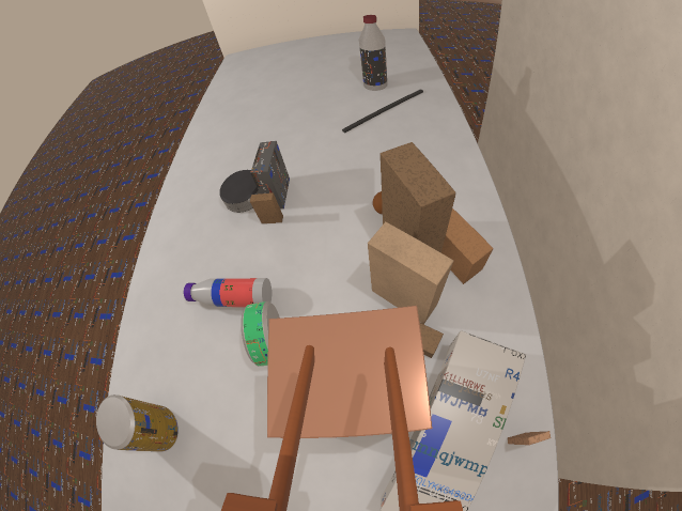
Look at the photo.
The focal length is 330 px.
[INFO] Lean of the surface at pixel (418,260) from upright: 90°
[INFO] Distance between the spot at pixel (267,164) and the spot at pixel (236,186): 10.9 centimetres
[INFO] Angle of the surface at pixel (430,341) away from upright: 90°
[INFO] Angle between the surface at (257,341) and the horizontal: 31°
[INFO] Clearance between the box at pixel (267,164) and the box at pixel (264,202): 1.6 centimetres
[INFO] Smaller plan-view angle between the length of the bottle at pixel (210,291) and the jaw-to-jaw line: 0°
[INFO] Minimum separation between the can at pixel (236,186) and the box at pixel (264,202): 3.0 centimetres
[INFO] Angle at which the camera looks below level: 59°
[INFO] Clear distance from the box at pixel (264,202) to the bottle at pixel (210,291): 12.0 centimetres
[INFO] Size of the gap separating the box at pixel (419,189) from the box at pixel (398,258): 1.3 centimetres
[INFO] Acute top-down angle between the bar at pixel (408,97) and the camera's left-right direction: 37°
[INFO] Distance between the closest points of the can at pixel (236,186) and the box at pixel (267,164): 1.2 centimetres
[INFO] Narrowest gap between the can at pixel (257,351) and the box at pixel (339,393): 5.3 centimetres
